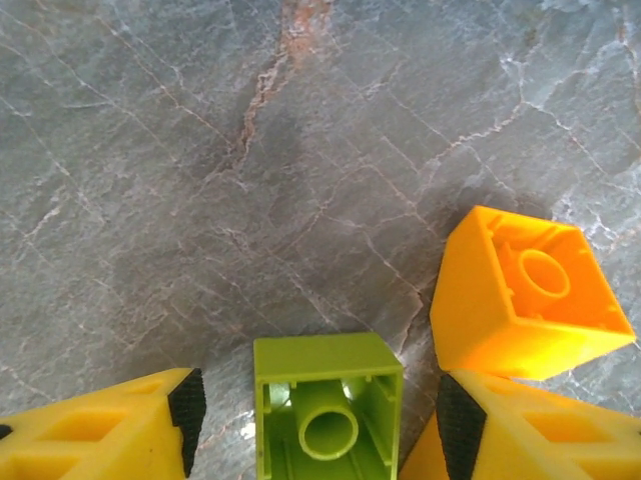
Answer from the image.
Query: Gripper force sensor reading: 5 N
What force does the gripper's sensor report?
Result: The gripper's force sensor reports 5 N.
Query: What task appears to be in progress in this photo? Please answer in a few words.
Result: Picking up toy bricks
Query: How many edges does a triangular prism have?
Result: A triangular prism has nine edges.
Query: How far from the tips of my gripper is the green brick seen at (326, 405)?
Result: The straight-line distance between the gripper tips and the green brick seen at (326, 405) is 0.3 inches.
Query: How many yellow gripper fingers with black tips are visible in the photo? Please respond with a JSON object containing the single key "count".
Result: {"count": 2}
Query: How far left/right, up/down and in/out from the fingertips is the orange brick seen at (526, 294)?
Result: In the tool frame, the orange brick seen at (526, 294) is offset from the fingertips by 1.8 inches right, 0.9 inches up and 0.2 inches forward.
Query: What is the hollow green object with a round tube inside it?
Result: It is a green plastic toy building brick.
